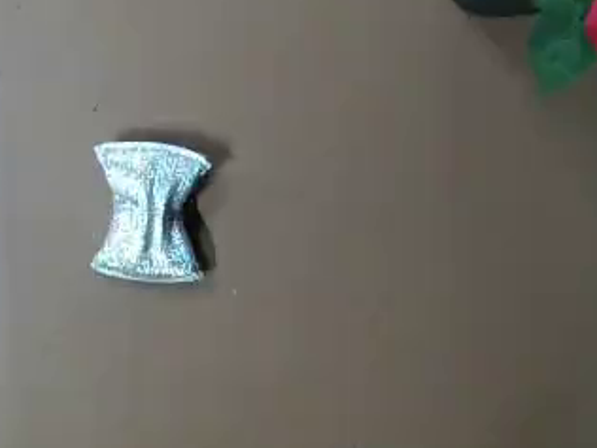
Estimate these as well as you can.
how far away is the silver cloth at pixel (150, 212) from the camera in this shot
A. 0.929 m B. 0.583 m
Answer: B.
how far away is the surface at (511, 176) from the camera in this shot
A. 0.310 m B. 0.072 m C. 0.149 m D. 0.645 m
Answer: D.
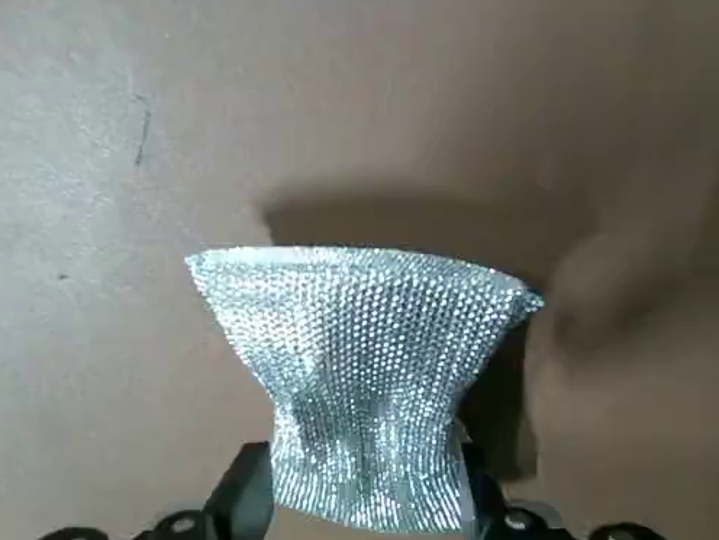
how far away is the surface at (534, 347) from the camera in this shot
A. 0.043 m B. 0.169 m C. 0.335 m D. 0.085 m
Answer: B.
how far away is the cloth at pixel (361, 354) from the camera in this shot
A. 0.142 m B. 0.092 m
Answer: A.
